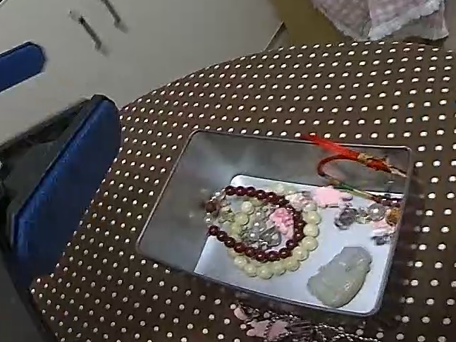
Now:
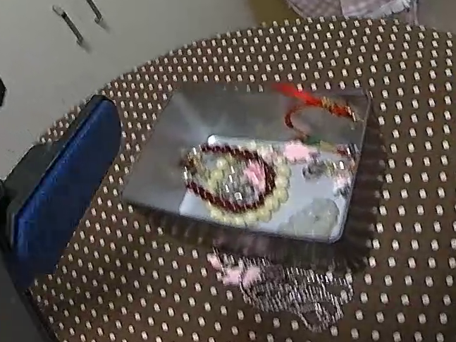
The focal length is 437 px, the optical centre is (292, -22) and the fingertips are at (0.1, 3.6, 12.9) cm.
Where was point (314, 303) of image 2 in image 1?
out of view
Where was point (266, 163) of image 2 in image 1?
[295, 209]
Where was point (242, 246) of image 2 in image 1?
[267, 301]
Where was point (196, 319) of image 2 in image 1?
out of view
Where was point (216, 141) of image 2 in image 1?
[240, 182]
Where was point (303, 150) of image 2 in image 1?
[335, 194]
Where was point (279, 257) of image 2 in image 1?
[307, 313]
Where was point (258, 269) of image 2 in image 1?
[285, 323]
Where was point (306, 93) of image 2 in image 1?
[339, 140]
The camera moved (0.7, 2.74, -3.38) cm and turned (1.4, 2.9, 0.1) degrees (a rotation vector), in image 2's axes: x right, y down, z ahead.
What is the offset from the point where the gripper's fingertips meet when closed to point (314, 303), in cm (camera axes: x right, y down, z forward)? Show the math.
In image 1: out of view, so can't triangulate
Depth by eye ≈ 20.1 cm
Right of the camera ≈ 1.3 cm
Down from the camera ≈ 18.8 cm
Offset = (right, down, depth) - fingertips = (1.3, 18.8, 20.1) - (0.1, 3.6, 12.9) = (1.2, 15.2, 7.2) cm
Is that point where the fingertips would close? no
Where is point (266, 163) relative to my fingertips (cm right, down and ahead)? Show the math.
In image 1: (295, 209)
Lens distortion: too large to triangulate
Depth by eye ≈ 29.1 cm
Right of the camera ≈ -1.8 cm
Down from the camera ≈ 13.2 cm
Offset = (right, down, depth) - fingertips = (-1.8, 13.2, 29.1) - (0.1, 3.6, 12.9) = (-1.9, 9.6, 16.2) cm
Is that point where the fingertips would close? no
